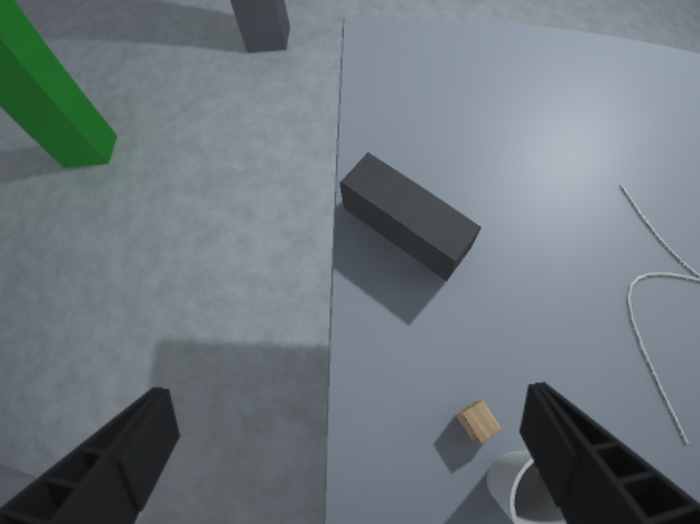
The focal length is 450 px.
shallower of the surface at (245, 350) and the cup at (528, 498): The cup at (528, 498).
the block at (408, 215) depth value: 38.9cm.
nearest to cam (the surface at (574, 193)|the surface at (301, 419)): The surface at (574, 193).
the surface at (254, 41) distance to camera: 154.7cm.
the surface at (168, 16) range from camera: 174.7cm.
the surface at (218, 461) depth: 112.4cm.
